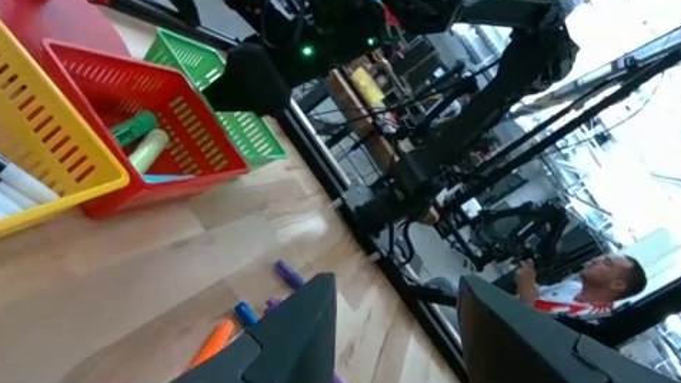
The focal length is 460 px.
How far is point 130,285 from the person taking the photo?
307 millimetres

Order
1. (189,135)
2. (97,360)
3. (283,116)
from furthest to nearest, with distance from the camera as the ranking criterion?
1. (283,116)
2. (189,135)
3. (97,360)

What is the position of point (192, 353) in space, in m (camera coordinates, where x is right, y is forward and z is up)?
(-0.101, 0.313, -0.110)

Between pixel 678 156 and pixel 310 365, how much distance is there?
463.0 centimetres

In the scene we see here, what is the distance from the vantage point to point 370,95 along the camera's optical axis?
2.06 meters

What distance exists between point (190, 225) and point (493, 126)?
464 mm

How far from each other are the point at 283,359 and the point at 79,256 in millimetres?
271

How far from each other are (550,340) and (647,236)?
15.420ft

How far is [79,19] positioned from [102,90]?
3.43 inches

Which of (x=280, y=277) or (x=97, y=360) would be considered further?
(x=280, y=277)

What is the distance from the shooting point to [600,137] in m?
4.07

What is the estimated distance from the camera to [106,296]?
0.937ft

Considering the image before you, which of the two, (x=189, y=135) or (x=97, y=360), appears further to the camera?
(x=189, y=135)

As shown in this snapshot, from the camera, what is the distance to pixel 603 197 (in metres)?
4.08

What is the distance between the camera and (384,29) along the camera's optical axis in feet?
1.46

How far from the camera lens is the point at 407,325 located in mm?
720

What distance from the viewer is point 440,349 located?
2.526ft

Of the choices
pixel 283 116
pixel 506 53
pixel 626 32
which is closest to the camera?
pixel 506 53

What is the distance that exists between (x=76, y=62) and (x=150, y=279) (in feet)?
0.51

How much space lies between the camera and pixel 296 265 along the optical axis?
52.6 cm

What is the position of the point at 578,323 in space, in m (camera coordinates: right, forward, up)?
(0.375, 0.696, -0.208)

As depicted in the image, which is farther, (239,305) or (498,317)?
(239,305)

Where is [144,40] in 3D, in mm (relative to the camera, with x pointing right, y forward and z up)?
(-225, 553, 173)
